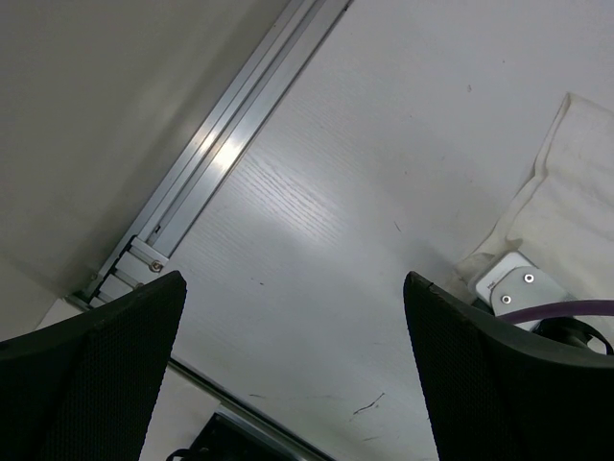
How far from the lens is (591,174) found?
0.418 meters

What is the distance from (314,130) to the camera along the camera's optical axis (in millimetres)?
393

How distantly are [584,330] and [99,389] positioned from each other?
1.138ft

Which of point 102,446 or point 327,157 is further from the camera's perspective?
point 327,157

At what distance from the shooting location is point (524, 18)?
40.6 cm

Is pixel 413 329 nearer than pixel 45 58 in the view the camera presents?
Yes

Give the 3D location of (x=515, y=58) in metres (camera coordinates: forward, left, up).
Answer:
(0.407, -0.228, 0.192)

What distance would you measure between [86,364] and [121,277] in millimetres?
349

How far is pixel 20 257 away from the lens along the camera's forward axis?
277 millimetres

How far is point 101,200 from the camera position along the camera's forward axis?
0.329m

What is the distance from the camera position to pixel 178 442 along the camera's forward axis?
38.7 cm

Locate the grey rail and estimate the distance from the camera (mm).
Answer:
[206, 163], 395 mm

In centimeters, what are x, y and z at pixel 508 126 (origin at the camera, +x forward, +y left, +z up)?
(40.9, -22.1, 11.8)

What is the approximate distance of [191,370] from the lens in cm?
39.2

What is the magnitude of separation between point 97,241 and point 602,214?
54.2cm

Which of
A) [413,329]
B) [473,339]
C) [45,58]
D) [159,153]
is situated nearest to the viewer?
[473,339]

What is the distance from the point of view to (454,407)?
0.095m

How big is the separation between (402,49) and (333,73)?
0.079 metres
